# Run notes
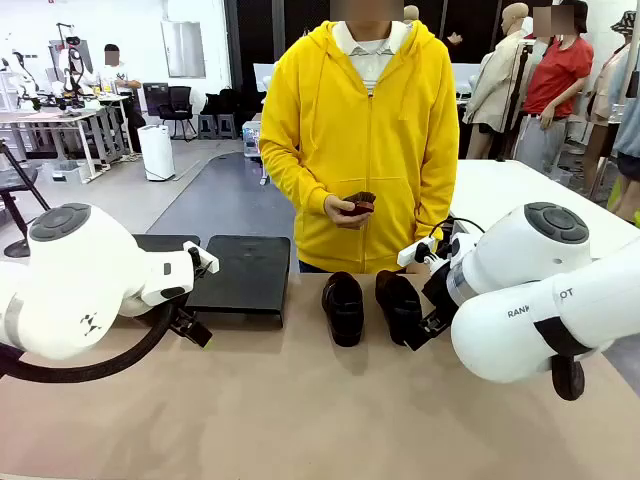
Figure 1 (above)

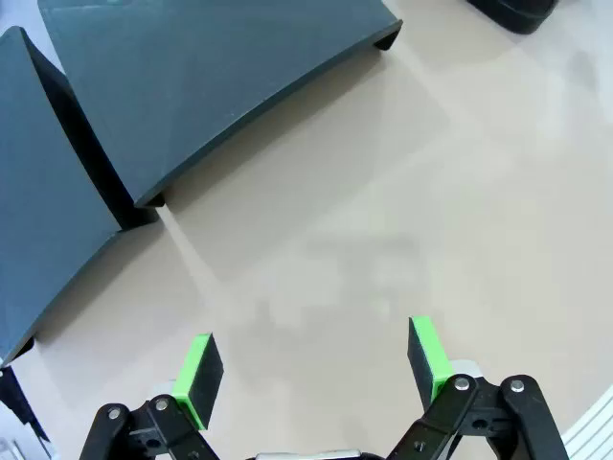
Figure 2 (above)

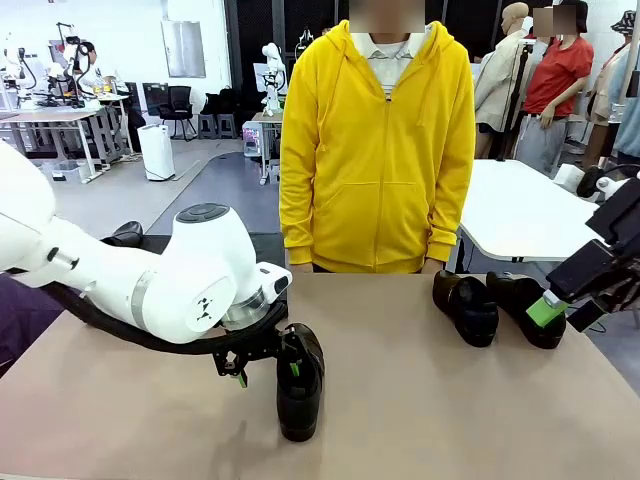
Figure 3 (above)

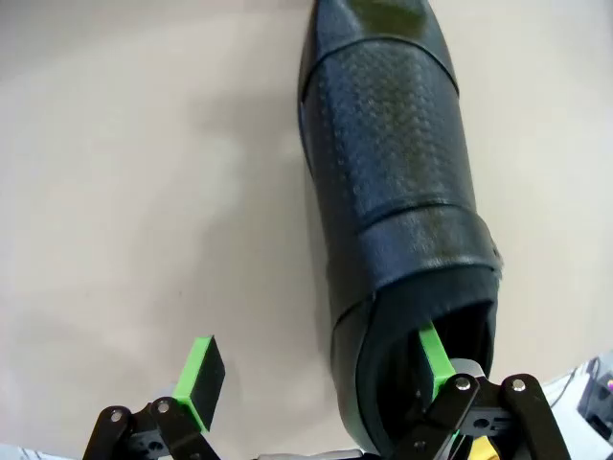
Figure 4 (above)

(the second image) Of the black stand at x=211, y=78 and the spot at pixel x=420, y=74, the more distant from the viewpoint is the spot at pixel x=420, y=74.
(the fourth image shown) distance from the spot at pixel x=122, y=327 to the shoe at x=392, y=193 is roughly 17.1 cm
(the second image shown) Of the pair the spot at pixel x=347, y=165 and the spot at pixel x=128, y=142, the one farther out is the spot at pixel x=347, y=165.
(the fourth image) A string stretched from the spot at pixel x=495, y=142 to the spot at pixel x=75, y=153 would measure 25.5 cm.
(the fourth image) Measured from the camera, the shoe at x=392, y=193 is 12.9 cm away.
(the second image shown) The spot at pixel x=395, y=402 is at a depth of 23.0 cm.
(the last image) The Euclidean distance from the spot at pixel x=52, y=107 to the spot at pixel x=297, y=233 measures 16.0 cm.
